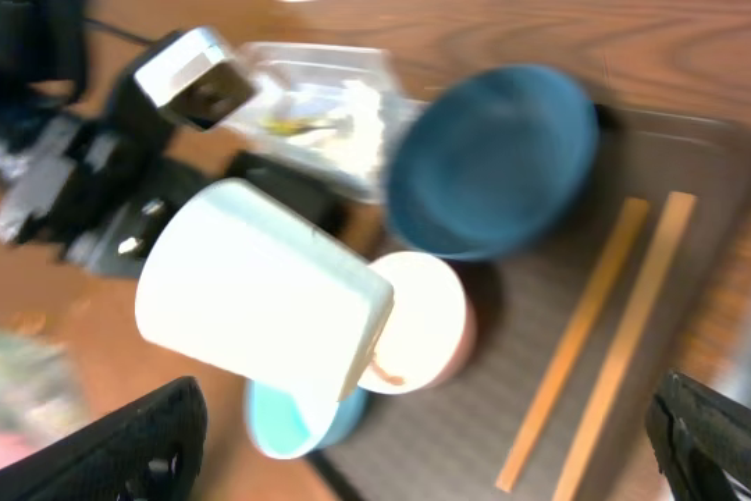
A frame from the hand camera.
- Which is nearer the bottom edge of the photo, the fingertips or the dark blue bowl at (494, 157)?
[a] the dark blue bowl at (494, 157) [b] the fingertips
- [b]
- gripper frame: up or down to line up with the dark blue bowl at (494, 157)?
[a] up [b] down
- [b]
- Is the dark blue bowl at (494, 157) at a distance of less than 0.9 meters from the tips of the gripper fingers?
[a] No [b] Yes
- [b]
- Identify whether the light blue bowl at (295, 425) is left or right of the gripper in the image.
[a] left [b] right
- [a]
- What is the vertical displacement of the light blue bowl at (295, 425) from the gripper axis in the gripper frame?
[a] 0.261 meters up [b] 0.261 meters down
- [b]
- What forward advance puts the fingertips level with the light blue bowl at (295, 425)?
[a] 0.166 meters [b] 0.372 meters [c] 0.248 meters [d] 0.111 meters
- [c]
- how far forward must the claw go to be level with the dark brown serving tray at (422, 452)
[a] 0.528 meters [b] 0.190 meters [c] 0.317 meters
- [b]
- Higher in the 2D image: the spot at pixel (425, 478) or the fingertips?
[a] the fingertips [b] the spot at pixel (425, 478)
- [a]
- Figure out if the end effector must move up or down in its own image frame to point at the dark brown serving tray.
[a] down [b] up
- [a]
